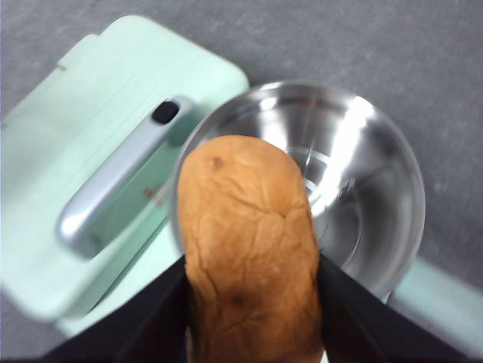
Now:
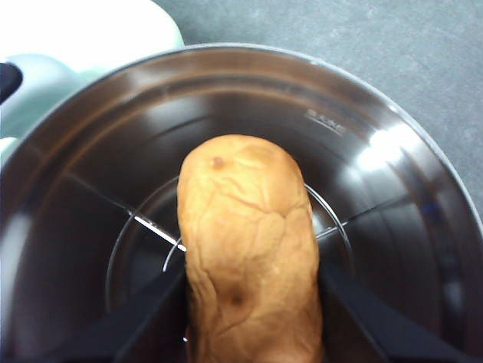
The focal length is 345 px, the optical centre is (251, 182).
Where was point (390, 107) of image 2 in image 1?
[365, 107]
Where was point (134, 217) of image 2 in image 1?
hidden
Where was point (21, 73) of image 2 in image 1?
[178, 108]
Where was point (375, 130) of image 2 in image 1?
[360, 119]
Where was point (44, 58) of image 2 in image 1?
[185, 98]
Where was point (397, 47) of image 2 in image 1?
[388, 79]
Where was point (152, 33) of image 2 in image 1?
[231, 82]
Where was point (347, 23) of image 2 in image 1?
[351, 65]
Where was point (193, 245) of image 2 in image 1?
moved
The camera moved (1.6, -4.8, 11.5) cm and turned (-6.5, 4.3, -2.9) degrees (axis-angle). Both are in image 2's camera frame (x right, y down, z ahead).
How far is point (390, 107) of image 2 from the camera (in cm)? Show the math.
Same point in image 1: (365, 107)
Lens distortion: small
Without the rotation = (365, 107) rotated by (6.5, -4.3, 2.9) degrees = (345, 72)
Shift in x = 345 - 390 = -45 px
Pixels from centre = 345 - 251 = 94 px
Depth = (focal length * move right - pixels from centre * move ahead) / shift = (345 * 1.6 - 94 * 11.5) / (-45) = (552 - 1081) / (-45) = -529 / (-45) = 11.8 cm
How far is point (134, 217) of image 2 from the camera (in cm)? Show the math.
Same point in image 1: hidden, so can't triangulate
Depth by eye ≈ 15.5 cm
